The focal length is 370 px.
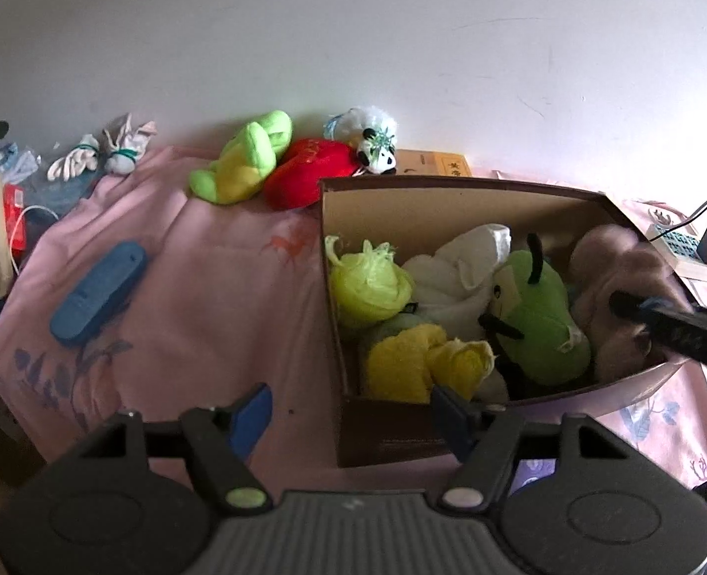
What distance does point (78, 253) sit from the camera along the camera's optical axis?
15.79 inches

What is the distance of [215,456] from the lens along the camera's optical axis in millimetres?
72

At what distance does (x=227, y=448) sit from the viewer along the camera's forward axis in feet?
0.248

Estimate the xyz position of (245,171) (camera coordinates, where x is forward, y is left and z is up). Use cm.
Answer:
(44.8, 13.9, 15.1)

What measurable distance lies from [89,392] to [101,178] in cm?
42.4

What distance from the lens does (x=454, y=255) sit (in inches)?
11.68

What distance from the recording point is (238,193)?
46.7 cm

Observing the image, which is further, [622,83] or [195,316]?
[622,83]

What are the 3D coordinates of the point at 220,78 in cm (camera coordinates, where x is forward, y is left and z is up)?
(50.7, 21.7, 34.3)

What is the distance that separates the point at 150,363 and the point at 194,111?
0.459 metres

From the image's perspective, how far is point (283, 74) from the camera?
506 millimetres

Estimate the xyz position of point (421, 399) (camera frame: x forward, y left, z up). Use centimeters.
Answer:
(21.7, -4.2, -6.9)

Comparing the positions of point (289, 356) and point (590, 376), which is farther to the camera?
point (289, 356)

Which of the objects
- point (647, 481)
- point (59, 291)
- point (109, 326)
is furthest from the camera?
point (59, 291)

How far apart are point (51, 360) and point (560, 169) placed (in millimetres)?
814

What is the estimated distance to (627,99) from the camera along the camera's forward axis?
456mm

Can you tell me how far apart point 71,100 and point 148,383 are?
632 mm

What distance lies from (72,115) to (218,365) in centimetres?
64.7

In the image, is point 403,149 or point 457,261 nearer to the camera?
point 457,261

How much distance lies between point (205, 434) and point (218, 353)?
0.254 metres

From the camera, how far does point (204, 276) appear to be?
382 millimetres

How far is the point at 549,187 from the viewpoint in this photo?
1.085 feet

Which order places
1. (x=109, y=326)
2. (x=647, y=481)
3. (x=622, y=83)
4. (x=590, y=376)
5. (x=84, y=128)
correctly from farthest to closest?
(x=84, y=128) → (x=622, y=83) → (x=109, y=326) → (x=590, y=376) → (x=647, y=481)
